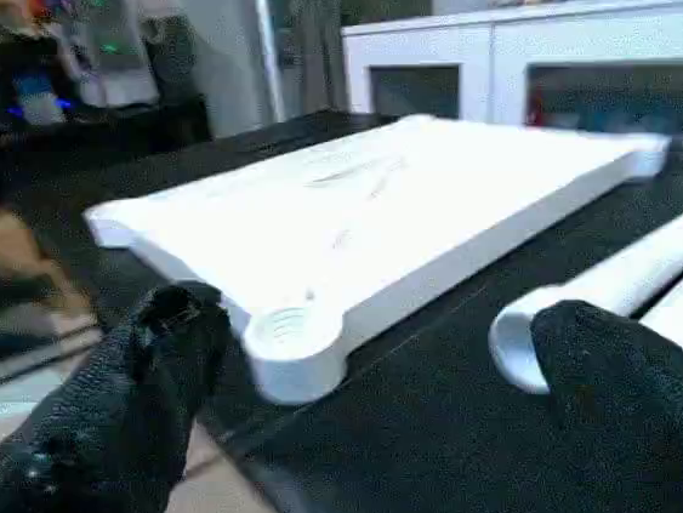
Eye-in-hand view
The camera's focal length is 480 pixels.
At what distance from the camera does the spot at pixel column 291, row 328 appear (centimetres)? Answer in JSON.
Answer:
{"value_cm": 32}
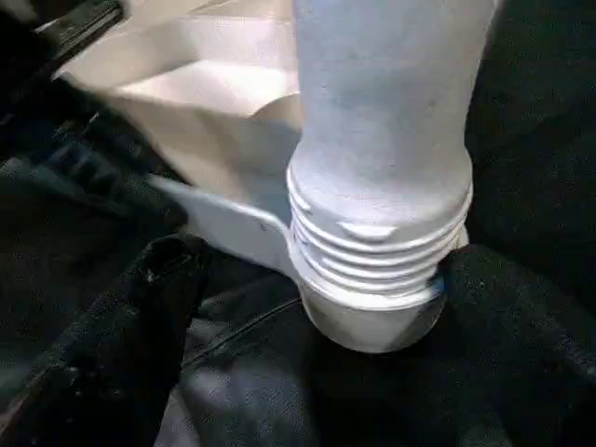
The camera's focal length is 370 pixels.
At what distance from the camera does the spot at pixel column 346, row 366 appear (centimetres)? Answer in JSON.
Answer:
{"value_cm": 14}
